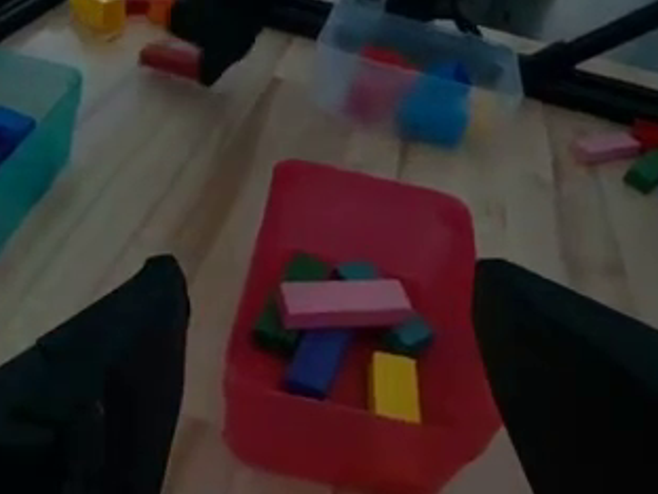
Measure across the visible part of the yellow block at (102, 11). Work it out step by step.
Actual size: about 5.4 cm
Edges: (72, 11), (125, 11)
Apparent size = 125 - 72 = 53 px
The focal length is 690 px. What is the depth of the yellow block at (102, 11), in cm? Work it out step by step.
Depth = focal length * actual size / apparent size = 690 * 5.4 / 53 = 70.3 cm
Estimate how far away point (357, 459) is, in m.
0.314
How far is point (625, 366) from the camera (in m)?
0.070
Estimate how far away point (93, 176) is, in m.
0.500
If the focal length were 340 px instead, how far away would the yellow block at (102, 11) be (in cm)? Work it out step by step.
Depth = focal length * actual size / apparent size = 340 * 5.4 / 53 = 34.6 cm
